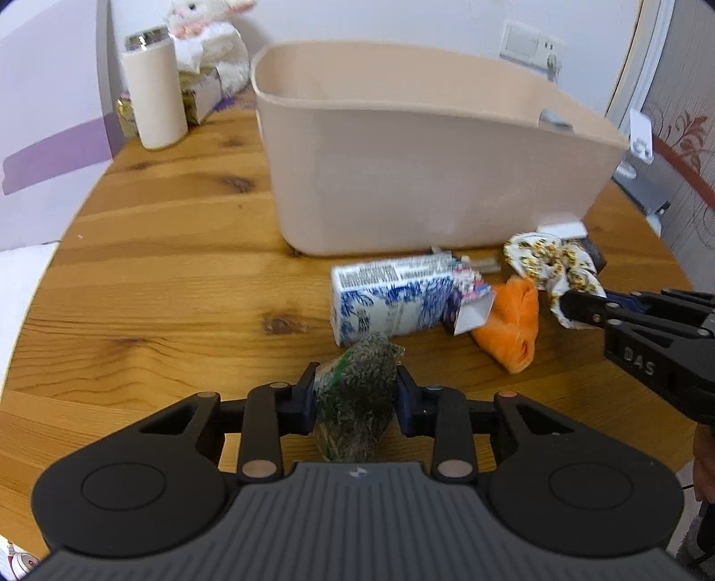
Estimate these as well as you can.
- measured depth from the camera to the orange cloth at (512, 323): 19 cm
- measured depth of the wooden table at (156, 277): 21 cm
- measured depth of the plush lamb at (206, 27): 34 cm
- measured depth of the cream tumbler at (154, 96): 28 cm
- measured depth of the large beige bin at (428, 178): 18 cm
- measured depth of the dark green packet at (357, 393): 12 cm
